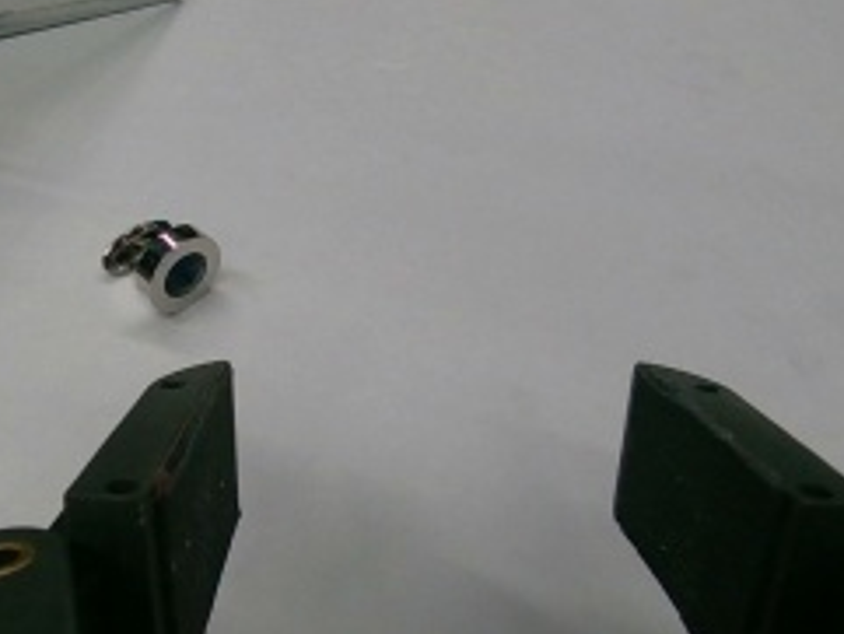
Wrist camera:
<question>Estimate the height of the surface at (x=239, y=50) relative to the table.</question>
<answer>approximately 0.000m</answer>
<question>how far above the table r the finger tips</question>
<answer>approximately 0.021m</answer>
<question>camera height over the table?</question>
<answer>approximately 0.115m</answer>
